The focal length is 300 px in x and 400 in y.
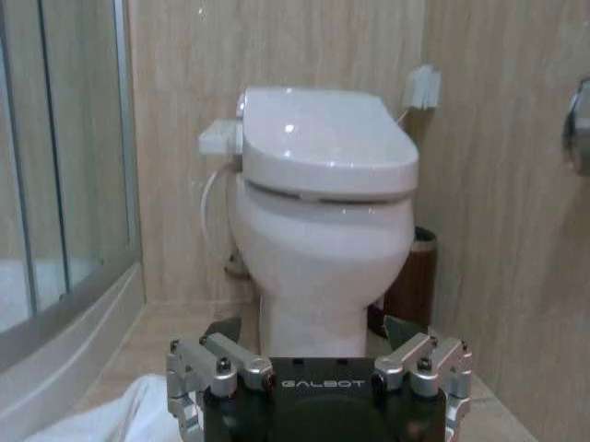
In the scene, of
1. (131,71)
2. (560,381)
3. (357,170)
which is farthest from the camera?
(131,71)

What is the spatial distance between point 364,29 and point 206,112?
1.968 ft

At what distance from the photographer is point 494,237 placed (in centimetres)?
78.3

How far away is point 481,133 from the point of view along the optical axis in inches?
32.44

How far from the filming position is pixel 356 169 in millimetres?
440

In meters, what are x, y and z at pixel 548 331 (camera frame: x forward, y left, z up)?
(0.640, -0.527, -0.164)

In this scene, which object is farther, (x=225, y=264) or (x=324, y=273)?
(x=225, y=264)

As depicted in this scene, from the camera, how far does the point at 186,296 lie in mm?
1103

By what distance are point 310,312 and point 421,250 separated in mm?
549

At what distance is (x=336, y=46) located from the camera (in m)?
1.060

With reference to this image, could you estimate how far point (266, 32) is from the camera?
1014 mm

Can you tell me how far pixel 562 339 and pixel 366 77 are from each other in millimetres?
812

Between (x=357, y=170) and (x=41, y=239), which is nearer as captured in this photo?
(x=357, y=170)

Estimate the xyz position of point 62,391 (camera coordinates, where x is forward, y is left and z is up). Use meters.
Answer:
(0.653, 0.528, -0.268)

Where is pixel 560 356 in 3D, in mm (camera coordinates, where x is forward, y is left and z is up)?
(616, -529, -195)

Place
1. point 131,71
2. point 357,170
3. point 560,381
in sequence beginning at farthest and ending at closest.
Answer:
point 131,71
point 560,381
point 357,170

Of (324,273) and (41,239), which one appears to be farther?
(41,239)

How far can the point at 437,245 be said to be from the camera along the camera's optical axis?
100.1 cm

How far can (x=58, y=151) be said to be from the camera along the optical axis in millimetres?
667

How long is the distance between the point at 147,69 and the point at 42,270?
0.558m

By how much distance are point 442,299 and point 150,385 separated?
85.7cm

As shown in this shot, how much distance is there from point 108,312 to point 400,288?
2.904ft

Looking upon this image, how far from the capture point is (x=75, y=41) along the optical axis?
777mm
